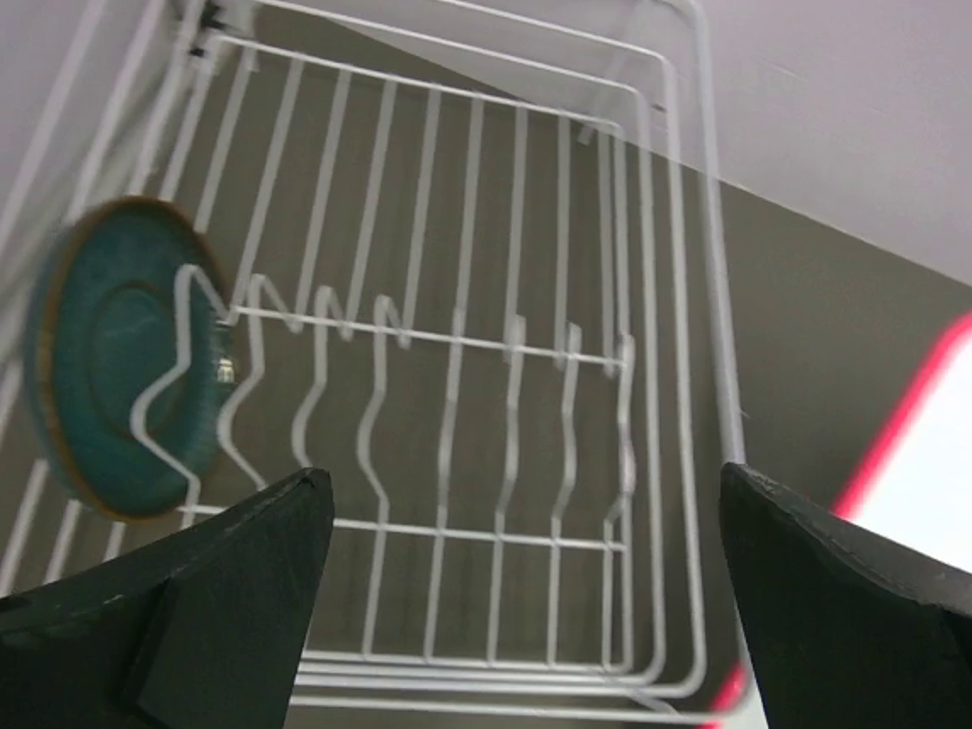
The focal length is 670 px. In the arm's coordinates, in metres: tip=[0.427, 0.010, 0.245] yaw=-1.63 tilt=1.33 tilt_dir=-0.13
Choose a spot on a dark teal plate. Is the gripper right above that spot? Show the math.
Dark teal plate: at (116, 352)
Spot straight below the gripper: (413, 610)
Error right in the image ≈ -0.136 m
Error up in the image ≈ 0.084 m
Image right, in the arm's axes = (cos(yaw), sin(yaw)) = (cos(-1.63), sin(-1.63)) = (-0.059, -0.998)
Image up, in the arm's axes = (-sin(yaw), cos(yaw)) = (0.998, -0.059)
Move = error right × image right + error up × image up = -0.136 × (-0.059, -0.998) + 0.084 × (0.998, -0.059) = (0.092, 0.131) m
New position = tip + move = (0.427, 0.010) + (0.092, 0.131) = (0.519, 0.141) m
Length of the move = √(0.092² + 0.131²) = 0.160 m
Lined up (within 0.02 m)? 0.160 ≥ 0.02, so no
